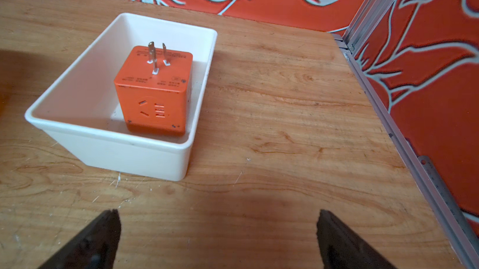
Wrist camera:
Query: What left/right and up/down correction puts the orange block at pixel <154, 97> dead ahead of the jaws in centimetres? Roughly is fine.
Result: left: 6, up: 2
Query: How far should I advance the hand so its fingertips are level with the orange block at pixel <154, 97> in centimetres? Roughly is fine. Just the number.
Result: 9
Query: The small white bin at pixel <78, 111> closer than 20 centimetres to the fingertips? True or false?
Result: True.
